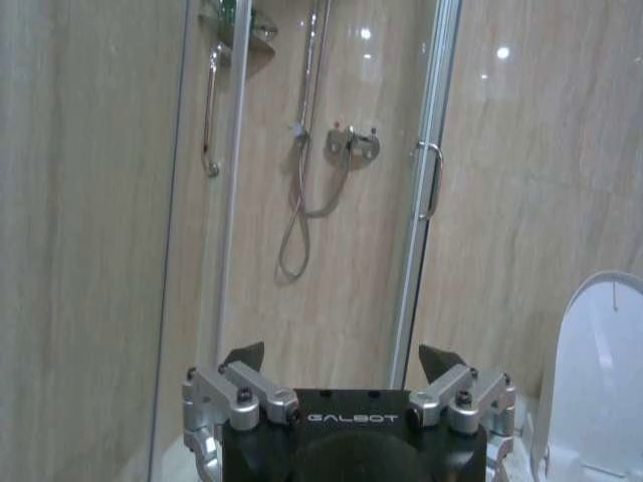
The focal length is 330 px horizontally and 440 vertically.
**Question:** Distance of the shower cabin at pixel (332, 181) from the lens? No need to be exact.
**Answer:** approx. 128 cm

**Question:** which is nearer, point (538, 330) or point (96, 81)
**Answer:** point (96, 81)

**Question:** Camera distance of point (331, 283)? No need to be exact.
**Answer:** approx. 130 cm

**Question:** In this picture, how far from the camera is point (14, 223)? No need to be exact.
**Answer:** approx. 60 cm

